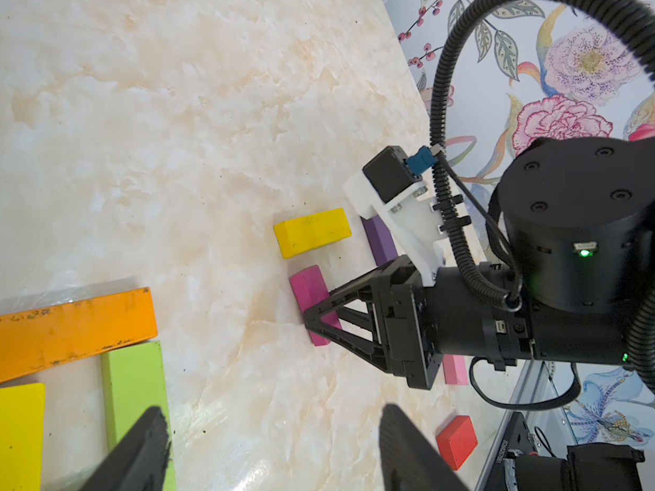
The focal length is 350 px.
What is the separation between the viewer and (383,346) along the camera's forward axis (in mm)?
255

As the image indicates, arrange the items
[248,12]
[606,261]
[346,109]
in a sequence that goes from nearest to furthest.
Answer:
[606,261]
[248,12]
[346,109]

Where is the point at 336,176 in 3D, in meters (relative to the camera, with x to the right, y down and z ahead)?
(0.008, -0.075, 0.409)

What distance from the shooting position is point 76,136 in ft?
0.666

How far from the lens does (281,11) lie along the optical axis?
0.414 m

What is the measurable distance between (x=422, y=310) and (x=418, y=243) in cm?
4.1

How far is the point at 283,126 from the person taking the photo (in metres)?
0.360

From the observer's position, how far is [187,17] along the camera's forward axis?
0.300 metres

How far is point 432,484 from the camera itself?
0.242ft

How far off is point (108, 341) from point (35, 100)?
0.145 metres

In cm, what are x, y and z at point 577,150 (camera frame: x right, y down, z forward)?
(11.8, -4.3, 18.8)

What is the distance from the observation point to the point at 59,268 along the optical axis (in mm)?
180

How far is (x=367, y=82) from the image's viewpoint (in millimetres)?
532

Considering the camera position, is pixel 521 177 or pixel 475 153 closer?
pixel 521 177

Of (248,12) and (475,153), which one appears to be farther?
(475,153)

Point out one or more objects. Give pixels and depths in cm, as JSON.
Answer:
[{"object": "lime block", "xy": [136, 389], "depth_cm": 18.5}]

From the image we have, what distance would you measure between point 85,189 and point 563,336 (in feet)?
0.937

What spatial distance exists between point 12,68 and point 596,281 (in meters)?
0.328
